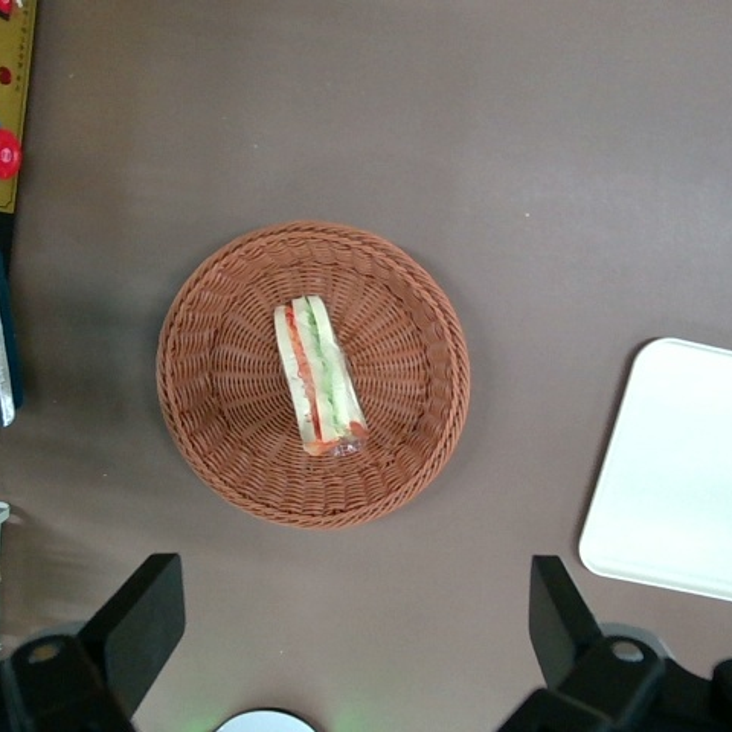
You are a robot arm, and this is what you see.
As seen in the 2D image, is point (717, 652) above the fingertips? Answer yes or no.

no

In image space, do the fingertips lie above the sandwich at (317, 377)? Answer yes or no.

no

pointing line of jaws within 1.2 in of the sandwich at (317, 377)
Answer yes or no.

no

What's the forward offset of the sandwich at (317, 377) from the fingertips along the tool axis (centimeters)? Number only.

35.1

